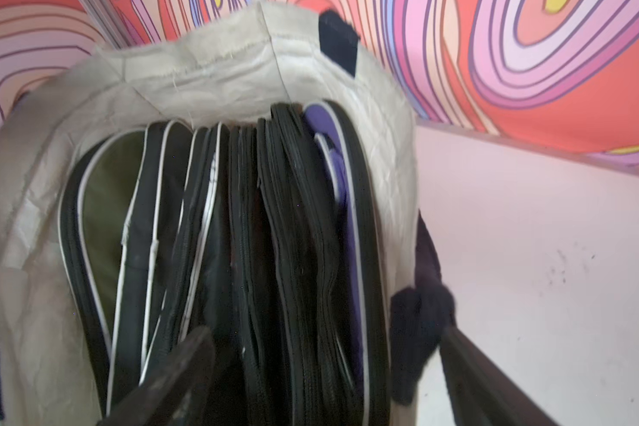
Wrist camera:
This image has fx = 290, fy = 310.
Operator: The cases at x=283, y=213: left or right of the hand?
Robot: Hmm, left.
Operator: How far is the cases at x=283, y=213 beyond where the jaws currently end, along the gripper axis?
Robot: I'd say 135 millimeters.
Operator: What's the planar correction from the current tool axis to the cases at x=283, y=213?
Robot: Move the gripper 35 millimeters to the left and 39 millimeters down.
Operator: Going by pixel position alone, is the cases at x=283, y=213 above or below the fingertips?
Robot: The cases at x=283, y=213 appears above the fingertips in the picture.
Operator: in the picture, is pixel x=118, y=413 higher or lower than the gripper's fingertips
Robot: Pixel x=118, y=413 is lower in the picture.
